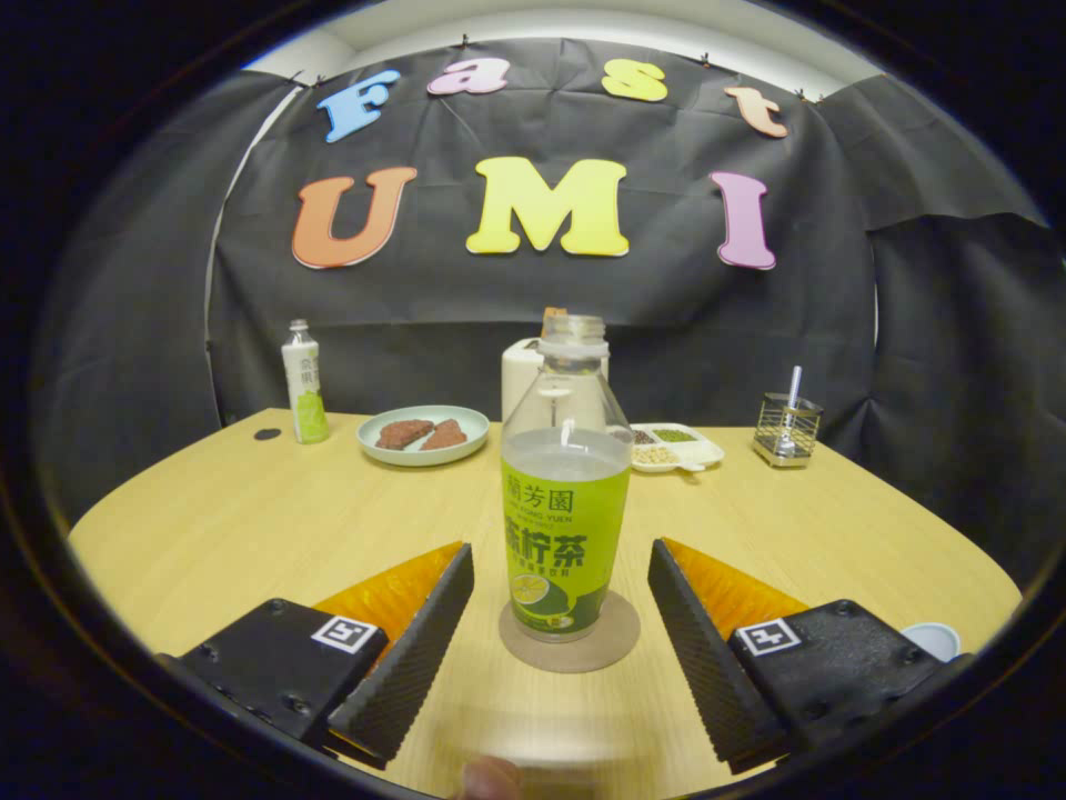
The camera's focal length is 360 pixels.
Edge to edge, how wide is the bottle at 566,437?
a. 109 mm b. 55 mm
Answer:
b
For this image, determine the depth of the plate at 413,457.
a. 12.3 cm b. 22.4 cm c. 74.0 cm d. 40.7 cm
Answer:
d
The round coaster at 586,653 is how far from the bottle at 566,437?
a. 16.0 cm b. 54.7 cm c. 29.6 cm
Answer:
a
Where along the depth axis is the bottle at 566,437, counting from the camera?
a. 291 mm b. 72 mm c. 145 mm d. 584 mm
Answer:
c
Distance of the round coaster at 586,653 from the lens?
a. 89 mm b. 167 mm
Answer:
b
